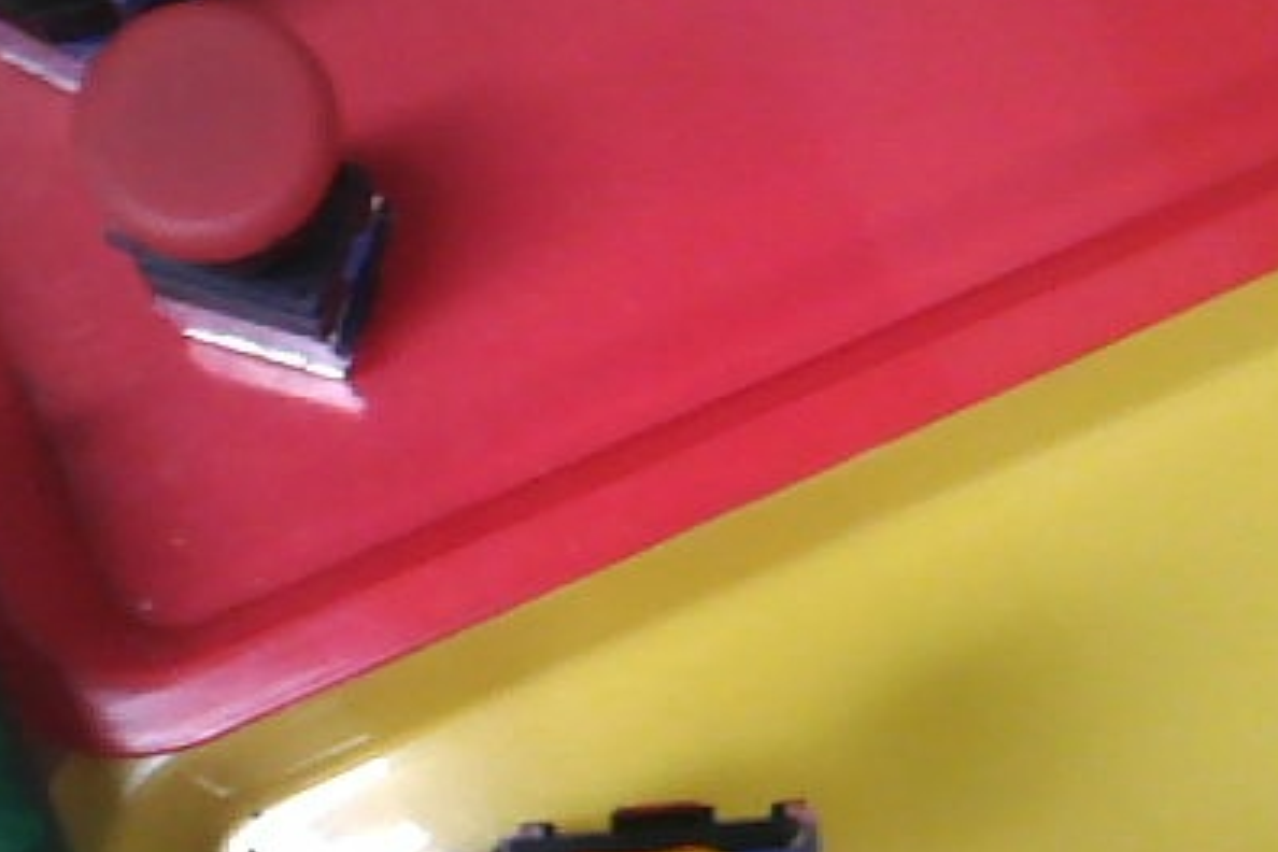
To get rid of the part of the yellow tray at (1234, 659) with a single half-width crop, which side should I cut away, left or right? Right.
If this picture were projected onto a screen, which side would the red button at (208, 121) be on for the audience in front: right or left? Left.
